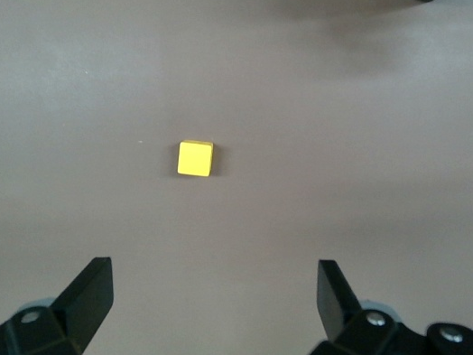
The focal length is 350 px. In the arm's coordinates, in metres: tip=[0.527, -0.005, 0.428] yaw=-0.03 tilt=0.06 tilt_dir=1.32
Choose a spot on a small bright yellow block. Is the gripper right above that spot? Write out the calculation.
Small bright yellow block: pixel (196, 154)
Going straight down, the gripper lands at: (229, 161)
Error right in the picture ≈ -0.051 m
Error up in the picture ≈ 0.017 m
Picture right, in the arm's axes = (cos(yaw), sin(yaw)) = (cos(-0.03), sin(-0.03)) = (1.000, -0.030)
Picture up, in the arm's axes = (-sin(yaw), cos(yaw)) = (0.030, 1.000)
Move = error right * picture right + error up * picture up = -0.051 * (1.000, -0.030) + 0.017 * (0.030, 1.000) = (-0.050, 0.019) m
Target = tip + move = (0.527, -0.005) + (-0.050, 0.019) = (0.477, 0.014) m
Distance to move = sqrt((-0.050)^2 + 0.019^2) = 0.053 m
Lined up (within 0.02 m)? 0.053 >= 0.02, so no
